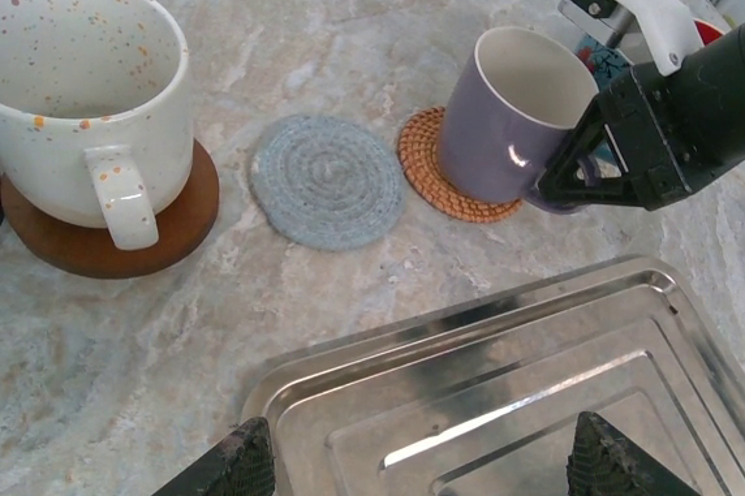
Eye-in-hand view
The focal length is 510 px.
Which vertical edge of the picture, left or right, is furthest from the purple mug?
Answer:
left
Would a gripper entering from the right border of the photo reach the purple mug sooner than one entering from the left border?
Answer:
yes
